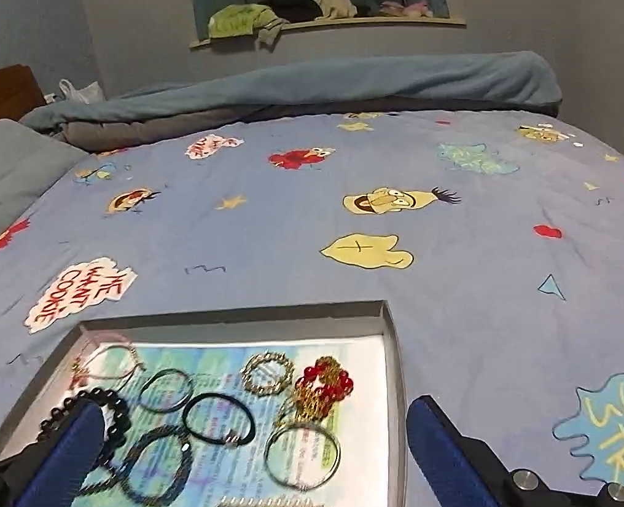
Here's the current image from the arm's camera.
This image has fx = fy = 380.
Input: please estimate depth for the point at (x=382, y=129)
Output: 838 millimeters
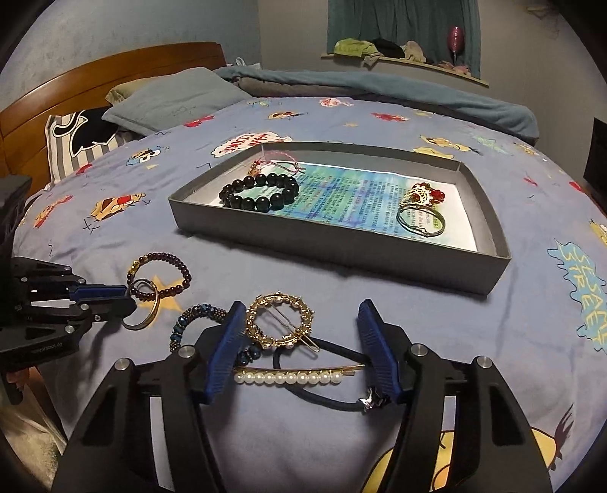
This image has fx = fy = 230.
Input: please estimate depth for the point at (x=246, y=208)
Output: 227 millimeters
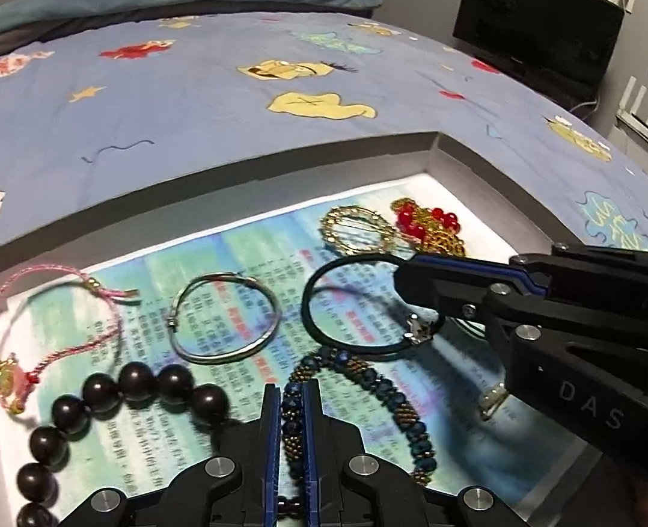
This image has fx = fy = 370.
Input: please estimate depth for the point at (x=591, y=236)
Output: 252 millimeters
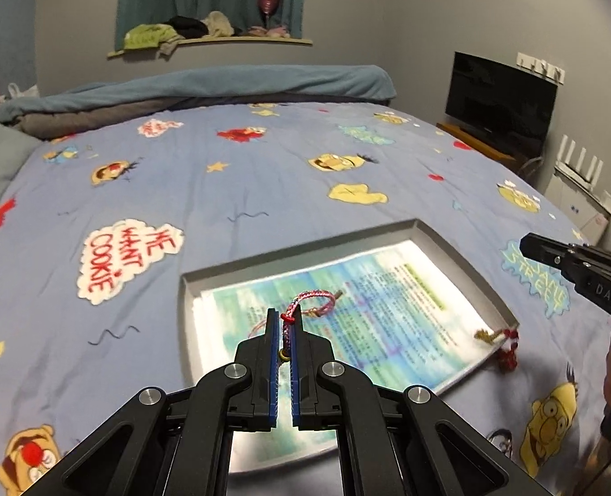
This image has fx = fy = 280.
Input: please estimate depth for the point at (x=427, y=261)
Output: 325 millimeters
